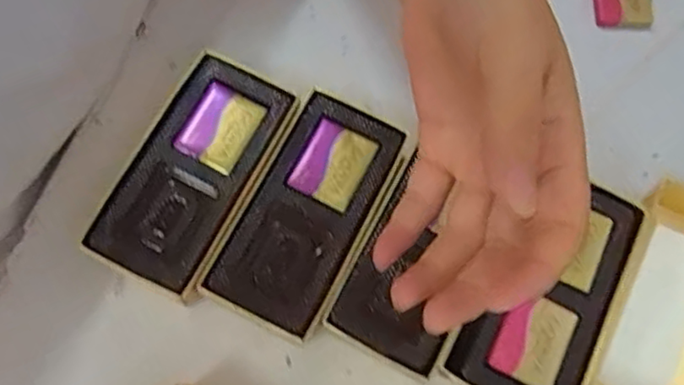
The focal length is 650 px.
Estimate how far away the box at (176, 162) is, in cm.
32.5
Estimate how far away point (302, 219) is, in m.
0.31
